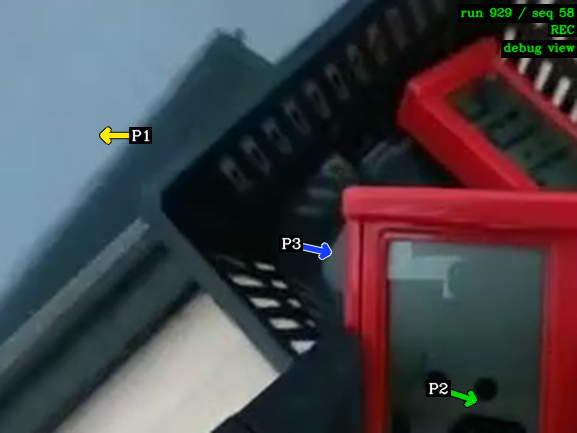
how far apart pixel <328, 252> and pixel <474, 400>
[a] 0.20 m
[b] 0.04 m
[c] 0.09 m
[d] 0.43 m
c
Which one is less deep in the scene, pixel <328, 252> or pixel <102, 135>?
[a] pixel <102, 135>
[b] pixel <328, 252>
b
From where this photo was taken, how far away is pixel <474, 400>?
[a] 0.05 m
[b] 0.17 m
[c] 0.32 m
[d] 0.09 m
d
